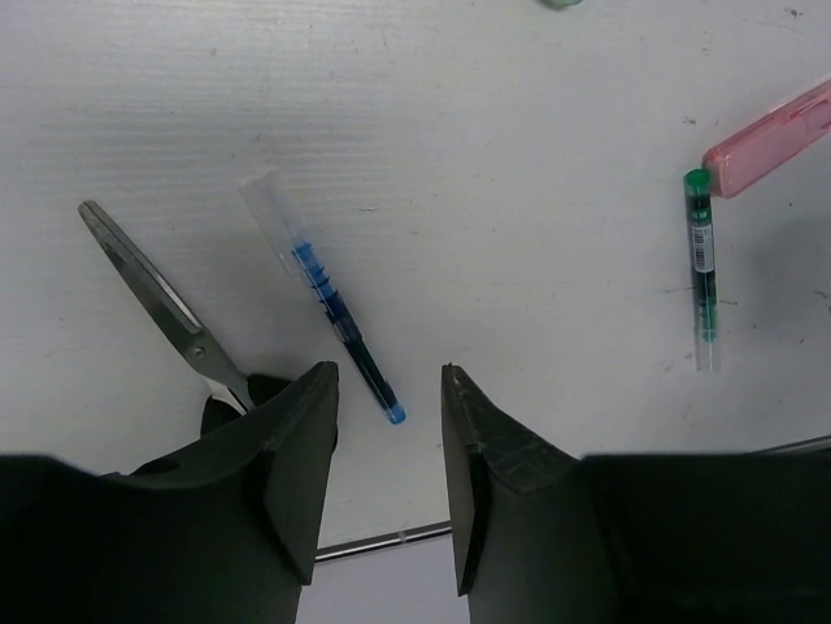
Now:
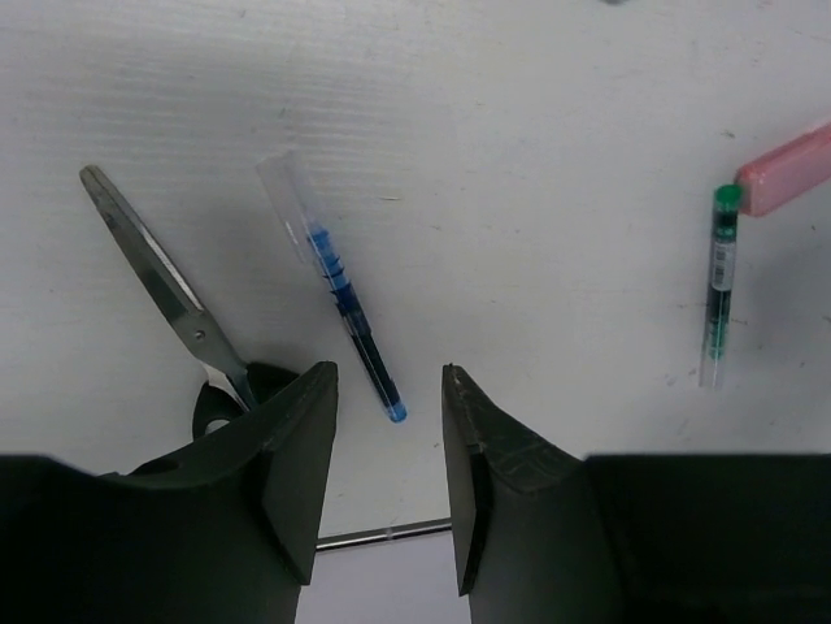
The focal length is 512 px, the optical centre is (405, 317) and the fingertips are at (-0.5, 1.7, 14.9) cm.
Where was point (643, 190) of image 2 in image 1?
[612, 181]
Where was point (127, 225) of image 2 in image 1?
[125, 252]
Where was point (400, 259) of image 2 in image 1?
[383, 265]
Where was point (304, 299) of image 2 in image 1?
[295, 311]
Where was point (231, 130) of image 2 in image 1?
[213, 158]
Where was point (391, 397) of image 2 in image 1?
[388, 399]
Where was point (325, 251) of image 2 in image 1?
[309, 263]
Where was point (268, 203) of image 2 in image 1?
[253, 222]
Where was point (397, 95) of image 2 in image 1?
[364, 112]
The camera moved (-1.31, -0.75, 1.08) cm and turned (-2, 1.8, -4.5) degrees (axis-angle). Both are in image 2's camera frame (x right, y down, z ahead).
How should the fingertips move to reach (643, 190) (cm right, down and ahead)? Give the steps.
Same point in image 1: (612, 181)
Lens distortion: small
With the camera's turn undone = (612, 181) rotated by (2, -1.8, 4.5) degrees = (606, 180)
Parallax in x = 606 - 643 = -37 px
Pixels from centre = 606 - 405 = 201 px
Depth = (focal length * move right - pixels from centre * move ahead) / parallax = (512 * (-1.31) - 201 * 1.08) / (-37) = (-670.72 - 217.08) / (-37) = -887.8 / (-37) = 24.0 cm
Right of the camera ≈ 11.3 cm
Down from the camera ≈ -6.0 cm
From the fingertips = (right, down, depth) - fingertips = (11.3, -6.0, 24.0) - (-0.5, 1.7, 14.9) = (11.8, -7.7, 9.1) cm
Would the fingertips close on that exact spot? no
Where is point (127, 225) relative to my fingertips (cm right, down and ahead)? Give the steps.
Same point in image 1: (125, 252)
Lens distortion: small, but the point shifts too little to triangulate reliably
Depth by eye ≈ 17.8 cm
Right of the camera = (x - centre x) * depth / focal length = (127 - 405) * 17.8 / 512 = -9.7 cm
Down from the camera = (y - centre y) * depth / focal length = (225 - 317) * 17.8 / 512 = -3.2 cm
From the fingertips = (right, down, depth) - fingertips = (-9.7, -3.2, 17.8) - (-0.5, 1.7, 14.9) = (-9.2, -4.9, 2.9) cm
Would the fingertips close on that exact spot? no
